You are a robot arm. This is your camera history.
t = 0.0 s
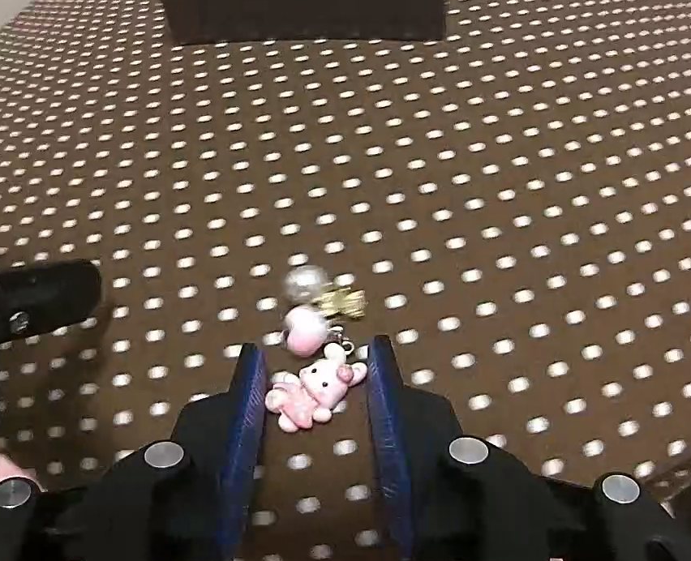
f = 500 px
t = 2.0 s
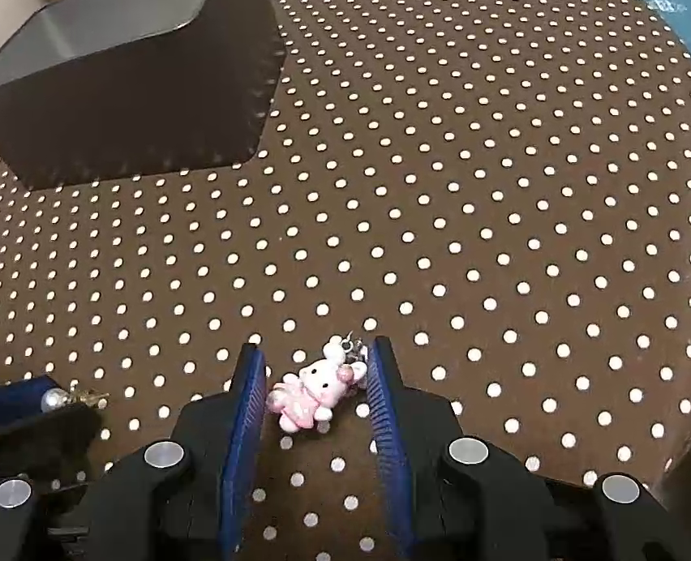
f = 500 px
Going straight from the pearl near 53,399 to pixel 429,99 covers 18.7 cm.
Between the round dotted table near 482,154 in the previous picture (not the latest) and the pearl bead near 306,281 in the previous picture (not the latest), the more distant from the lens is the round dotted table.
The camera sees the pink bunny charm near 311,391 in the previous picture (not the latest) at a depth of 12.4 cm.
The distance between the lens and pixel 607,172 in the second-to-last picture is 15.8 cm.
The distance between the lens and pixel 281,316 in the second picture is 16.0 cm.
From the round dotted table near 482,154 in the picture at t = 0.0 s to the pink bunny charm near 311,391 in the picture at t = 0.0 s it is 10.1 cm.
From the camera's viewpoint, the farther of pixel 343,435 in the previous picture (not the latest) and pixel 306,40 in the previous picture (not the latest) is pixel 306,40 in the previous picture (not the latest).
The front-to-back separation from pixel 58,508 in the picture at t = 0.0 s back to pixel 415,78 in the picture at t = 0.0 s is 12.8 cm.
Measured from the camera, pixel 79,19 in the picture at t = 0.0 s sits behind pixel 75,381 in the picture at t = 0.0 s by 14.4 cm.
